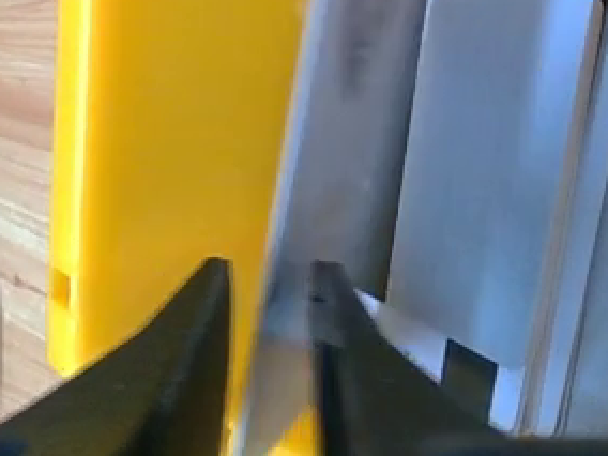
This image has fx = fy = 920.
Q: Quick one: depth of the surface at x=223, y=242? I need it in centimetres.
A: 18.0
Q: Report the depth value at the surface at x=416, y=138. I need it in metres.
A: 0.182
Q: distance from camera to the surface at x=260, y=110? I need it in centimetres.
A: 17.7
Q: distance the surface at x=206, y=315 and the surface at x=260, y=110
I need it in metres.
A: 0.060
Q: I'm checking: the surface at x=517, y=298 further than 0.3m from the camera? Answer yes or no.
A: No
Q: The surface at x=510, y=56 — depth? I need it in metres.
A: 0.164
